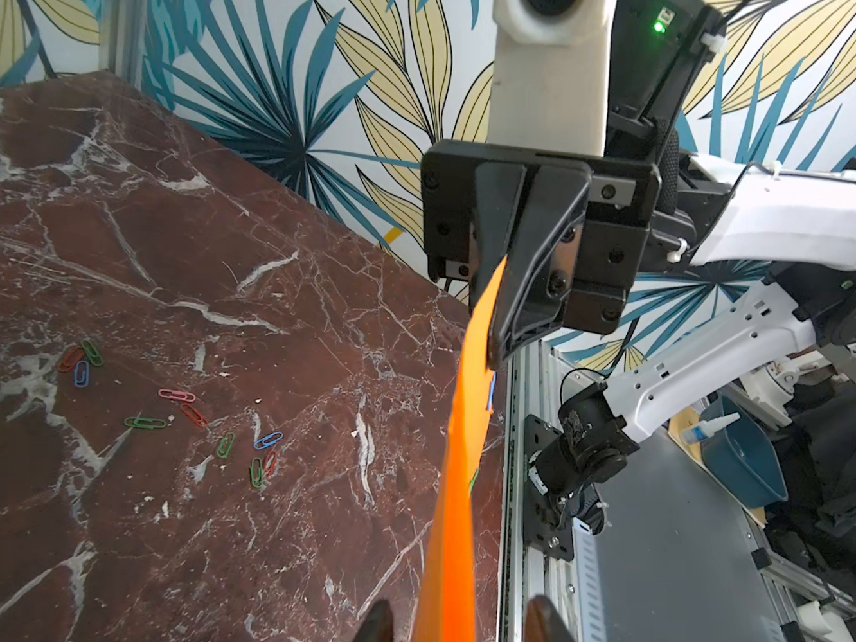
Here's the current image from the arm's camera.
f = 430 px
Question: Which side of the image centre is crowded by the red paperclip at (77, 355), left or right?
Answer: left

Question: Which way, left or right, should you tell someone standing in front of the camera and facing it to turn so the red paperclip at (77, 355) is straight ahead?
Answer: right

